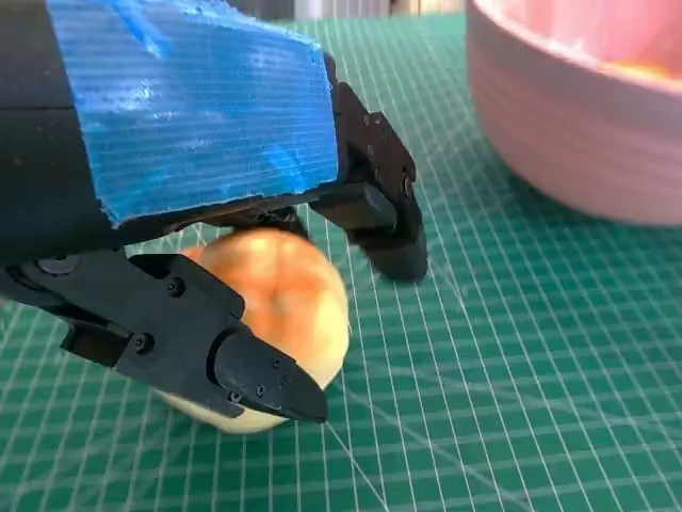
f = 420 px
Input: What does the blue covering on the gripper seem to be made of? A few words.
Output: Adhesive tape
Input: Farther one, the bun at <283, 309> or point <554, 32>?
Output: point <554, 32>
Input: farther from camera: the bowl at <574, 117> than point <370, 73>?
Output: no
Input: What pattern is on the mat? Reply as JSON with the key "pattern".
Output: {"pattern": "grid lines"}
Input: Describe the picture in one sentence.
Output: A black robot gripper with blue tape on it is over a rounded, bun-like orange and pale yellow object on a green mat, with a pink bowl at the upper right.
